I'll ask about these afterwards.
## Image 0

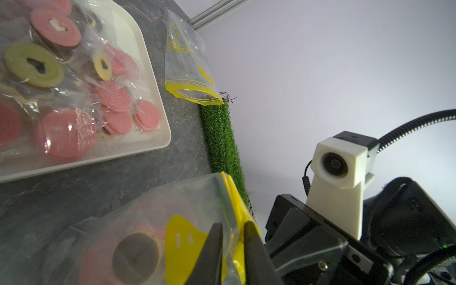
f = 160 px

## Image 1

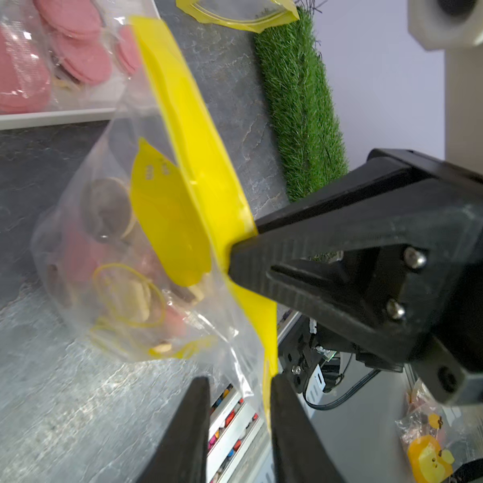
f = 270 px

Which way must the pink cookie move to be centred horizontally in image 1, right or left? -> Right
